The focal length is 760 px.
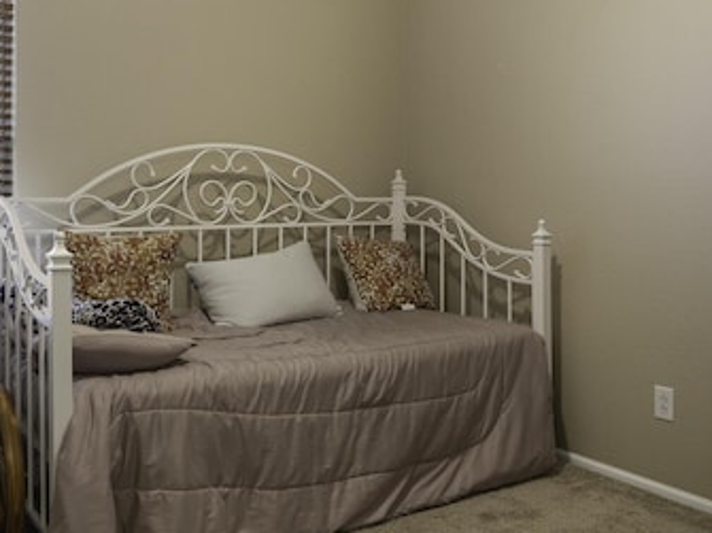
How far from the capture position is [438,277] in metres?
3.65

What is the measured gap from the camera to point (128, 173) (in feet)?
9.99

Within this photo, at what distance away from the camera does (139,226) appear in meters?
3.07

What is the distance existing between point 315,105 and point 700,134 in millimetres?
1690

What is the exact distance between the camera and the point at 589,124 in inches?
116

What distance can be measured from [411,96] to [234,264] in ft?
4.59

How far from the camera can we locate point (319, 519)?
238 centimetres

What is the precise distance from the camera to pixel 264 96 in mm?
3385

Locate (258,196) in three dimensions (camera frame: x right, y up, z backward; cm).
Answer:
(-44, 32, -339)

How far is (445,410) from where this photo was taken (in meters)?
2.67

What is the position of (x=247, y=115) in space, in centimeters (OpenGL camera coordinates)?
(-49, 68, -334)

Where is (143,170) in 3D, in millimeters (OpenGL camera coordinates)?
(-881, 397, -3083)

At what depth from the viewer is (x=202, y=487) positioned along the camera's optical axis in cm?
215

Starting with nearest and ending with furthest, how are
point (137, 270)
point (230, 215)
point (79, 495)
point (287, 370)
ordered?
point (79, 495) → point (287, 370) → point (137, 270) → point (230, 215)

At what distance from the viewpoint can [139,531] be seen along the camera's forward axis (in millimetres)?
2056

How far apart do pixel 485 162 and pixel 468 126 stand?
204 mm

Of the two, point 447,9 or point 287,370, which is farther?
point 447,9

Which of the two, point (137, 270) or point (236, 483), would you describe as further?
point (137, 270)

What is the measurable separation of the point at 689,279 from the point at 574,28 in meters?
1.06

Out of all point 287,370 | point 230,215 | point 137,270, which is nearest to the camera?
point 287,370

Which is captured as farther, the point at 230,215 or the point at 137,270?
the point at 230,215

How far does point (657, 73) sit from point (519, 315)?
3.72ft

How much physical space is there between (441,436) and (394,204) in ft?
4.45
